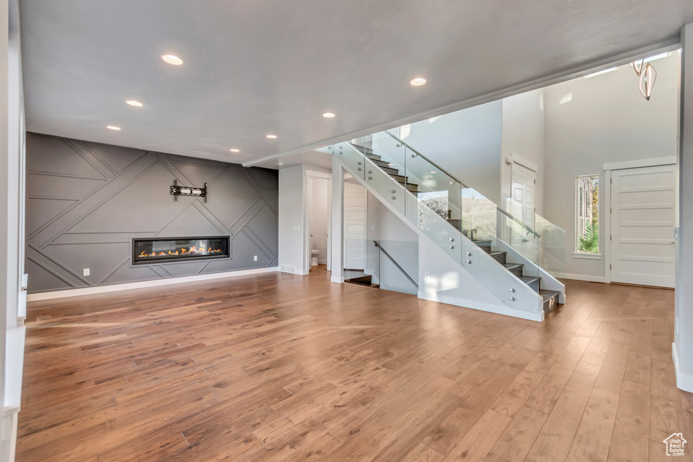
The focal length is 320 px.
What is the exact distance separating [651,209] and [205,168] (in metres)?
9.01

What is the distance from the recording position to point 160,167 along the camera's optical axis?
6.20 meters

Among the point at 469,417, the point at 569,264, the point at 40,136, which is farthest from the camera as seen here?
the point at 569,264

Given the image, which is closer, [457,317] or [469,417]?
[469,417]

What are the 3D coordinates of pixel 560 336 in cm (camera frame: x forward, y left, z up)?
(342, -232, -114)

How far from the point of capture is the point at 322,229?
32.0 feet

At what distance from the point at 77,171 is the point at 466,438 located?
21.8 feet

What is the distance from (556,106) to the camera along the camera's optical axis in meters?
7.34

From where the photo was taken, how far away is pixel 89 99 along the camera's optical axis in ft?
11.7

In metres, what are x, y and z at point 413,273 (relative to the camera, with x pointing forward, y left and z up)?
(5.55, -1.17, -0.75)

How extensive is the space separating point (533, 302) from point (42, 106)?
6420 millimetres

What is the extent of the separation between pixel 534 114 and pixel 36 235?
9557 millimetres

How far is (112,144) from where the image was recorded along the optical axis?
5.57 meters

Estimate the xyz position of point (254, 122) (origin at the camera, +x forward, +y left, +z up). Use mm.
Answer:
(4344, 1269, 1497)

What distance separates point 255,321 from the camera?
153 inches

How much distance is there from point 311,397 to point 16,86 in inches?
116

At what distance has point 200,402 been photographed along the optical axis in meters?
2.17

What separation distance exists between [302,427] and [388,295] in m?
3.58

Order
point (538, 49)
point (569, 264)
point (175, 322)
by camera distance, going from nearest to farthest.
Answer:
point (538, 49)
point (175, 322)
point (569, 264)

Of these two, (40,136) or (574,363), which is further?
(40,136)

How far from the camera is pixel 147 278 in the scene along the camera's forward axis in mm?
6055

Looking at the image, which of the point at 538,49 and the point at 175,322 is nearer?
the point at 538,49

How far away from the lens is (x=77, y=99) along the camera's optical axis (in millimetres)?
3553
